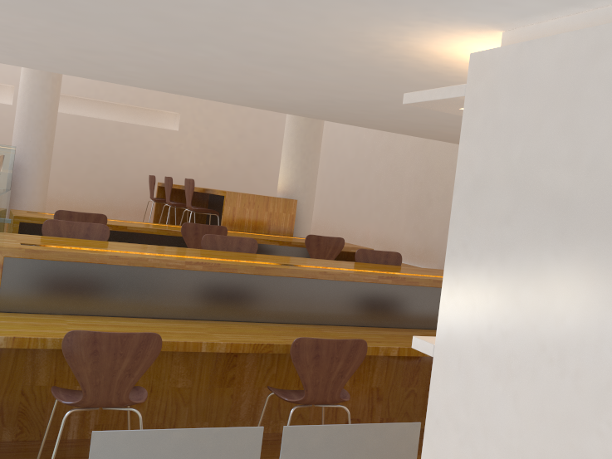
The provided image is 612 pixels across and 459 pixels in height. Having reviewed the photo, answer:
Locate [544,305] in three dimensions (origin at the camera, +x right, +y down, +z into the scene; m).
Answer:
(0.24, 0.08, 0.74)

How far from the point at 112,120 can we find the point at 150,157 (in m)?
0.72

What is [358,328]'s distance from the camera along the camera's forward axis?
14.1ft

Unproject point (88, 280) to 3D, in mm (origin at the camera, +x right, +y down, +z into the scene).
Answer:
(-1081, 250, 3753)

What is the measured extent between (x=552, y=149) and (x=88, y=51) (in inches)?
39.6

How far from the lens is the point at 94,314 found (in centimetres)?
378

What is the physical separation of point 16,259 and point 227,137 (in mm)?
7544

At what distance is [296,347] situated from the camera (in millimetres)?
3354

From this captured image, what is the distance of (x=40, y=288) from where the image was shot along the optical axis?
3669 millimetres

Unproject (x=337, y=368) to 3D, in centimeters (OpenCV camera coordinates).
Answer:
(15, 65, 344)

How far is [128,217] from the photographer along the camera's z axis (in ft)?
34.6

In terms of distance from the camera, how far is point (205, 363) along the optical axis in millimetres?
3981

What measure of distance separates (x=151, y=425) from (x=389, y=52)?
3.21 m

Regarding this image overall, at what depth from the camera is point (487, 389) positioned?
817 millimetres

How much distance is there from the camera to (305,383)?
3.41m

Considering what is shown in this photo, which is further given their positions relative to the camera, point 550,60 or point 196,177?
point 196,177

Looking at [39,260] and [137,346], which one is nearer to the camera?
[137,346]

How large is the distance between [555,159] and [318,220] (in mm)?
10595

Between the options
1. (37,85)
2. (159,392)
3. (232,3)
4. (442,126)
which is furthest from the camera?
(37,85)

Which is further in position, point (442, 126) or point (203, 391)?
point (203, 391)

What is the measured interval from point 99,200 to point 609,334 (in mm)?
10206

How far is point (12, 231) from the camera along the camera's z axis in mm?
5821

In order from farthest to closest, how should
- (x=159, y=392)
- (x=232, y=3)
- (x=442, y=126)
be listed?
(x=159, y=392) → (x=442, y=126) → (x=232, y=3)
